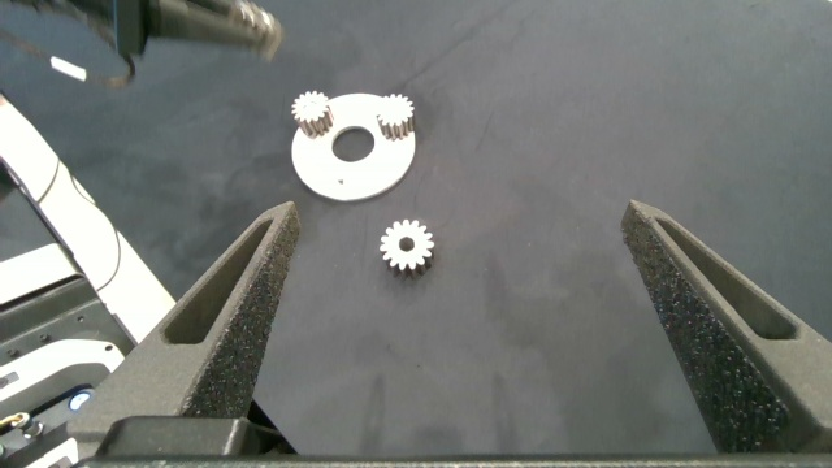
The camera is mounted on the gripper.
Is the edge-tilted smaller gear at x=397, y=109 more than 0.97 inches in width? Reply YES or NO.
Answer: YES
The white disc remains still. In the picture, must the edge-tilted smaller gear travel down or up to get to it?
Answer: down
